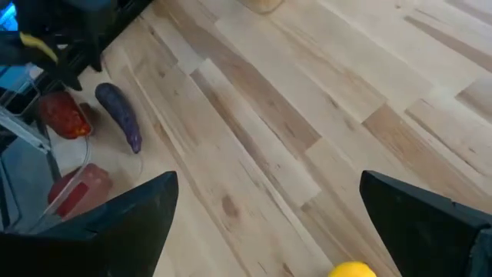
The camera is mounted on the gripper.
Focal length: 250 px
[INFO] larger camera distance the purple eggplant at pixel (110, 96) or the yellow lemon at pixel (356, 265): The purple eggplant
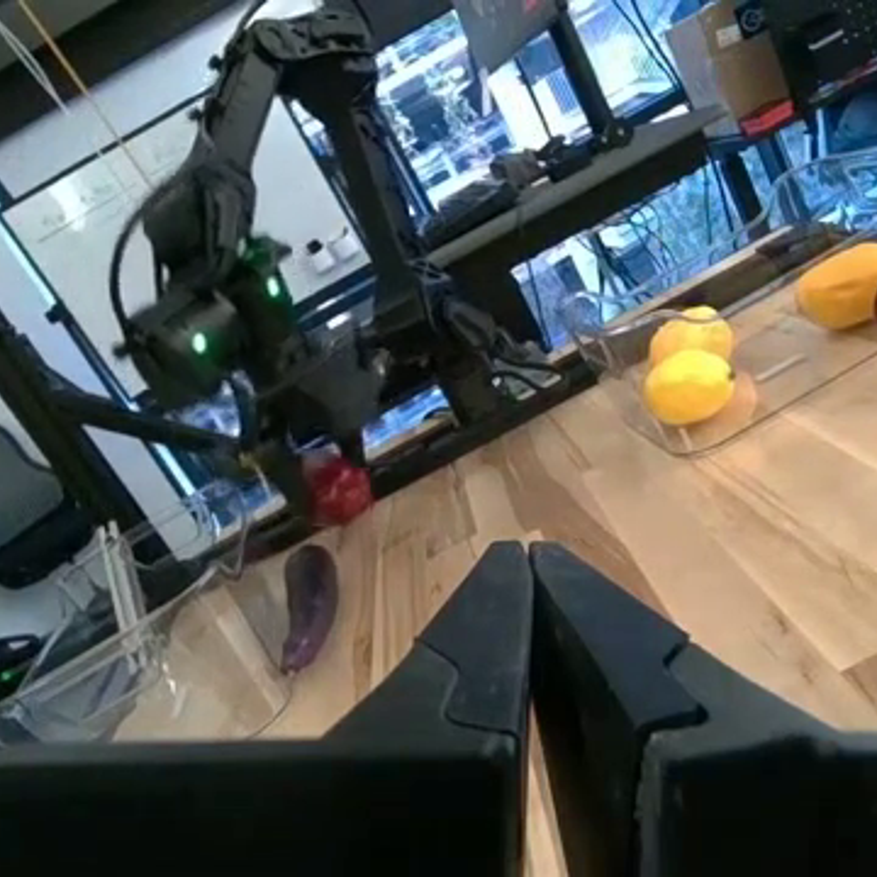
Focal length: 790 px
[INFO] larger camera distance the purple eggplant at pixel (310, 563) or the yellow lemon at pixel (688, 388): The purple eggplant
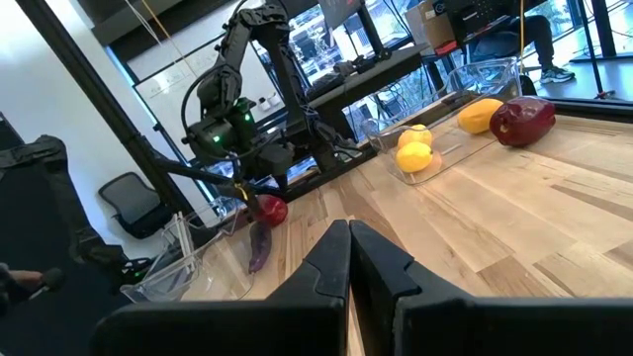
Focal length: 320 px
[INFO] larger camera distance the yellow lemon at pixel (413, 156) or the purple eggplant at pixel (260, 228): The purple eggplant
